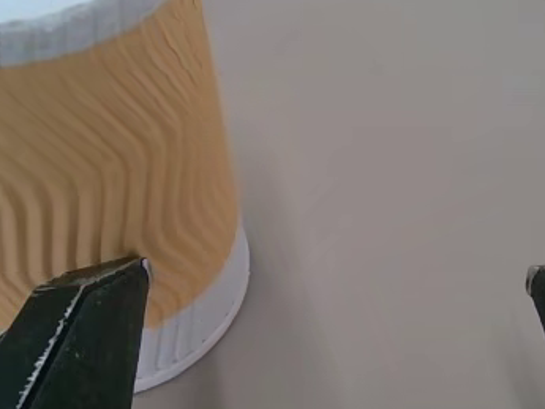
(1) Find the depth of the spot at pixel (x=37, y=70). I need it in cm.
Solution: 9.4
(2) Find the depth of the spot at pixel (x=353, y=281). I need it in cm.
Solution: 16.3
(3) Find the depth of the spot at pixel (x=297, y=368). I need it in cm.
Solution: 14.5
(4) Find the depth of the spot at pixel (x=207, y=155). I need it in cm.
Solution: 12.3
(5) Find the depth of the spot at pixel (x=228, y=169). I need it in cm.
Solution: 14.1
(6) Find the depth of the spot at pixel (x=22, y=7). I need it in cm.
Solution: 9.3
(7) Is distance camera to the spot at pixel (x=210, y=103) smaller than 21 centimeters? Yes or no?
Solution: yes
